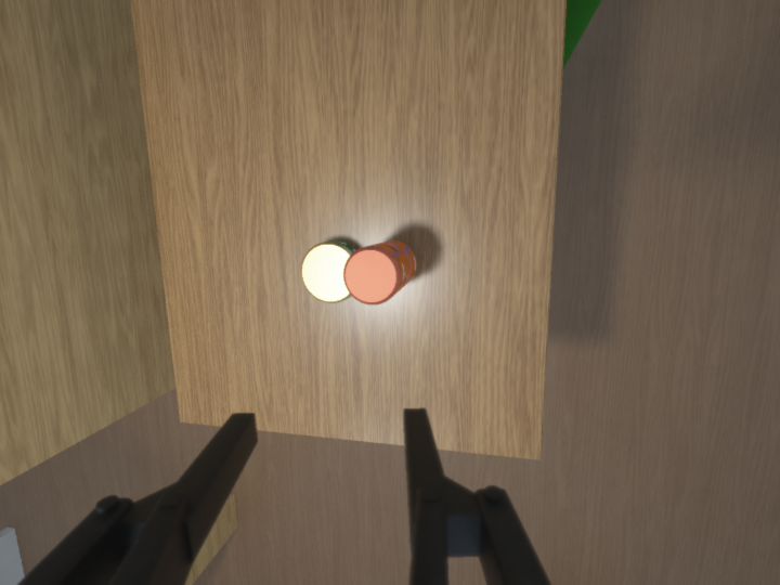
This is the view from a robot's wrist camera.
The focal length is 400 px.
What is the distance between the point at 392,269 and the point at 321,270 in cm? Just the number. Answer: 15
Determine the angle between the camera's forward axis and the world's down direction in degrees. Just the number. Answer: 16
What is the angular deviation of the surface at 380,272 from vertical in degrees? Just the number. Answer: 90
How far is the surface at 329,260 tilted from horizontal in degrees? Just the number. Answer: 0
